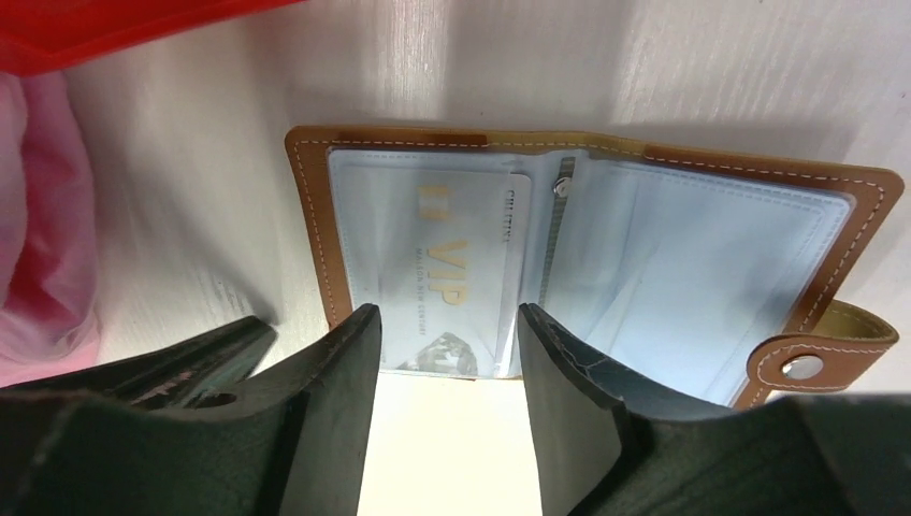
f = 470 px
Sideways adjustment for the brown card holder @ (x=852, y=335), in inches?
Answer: Something like 4.5 inches right.
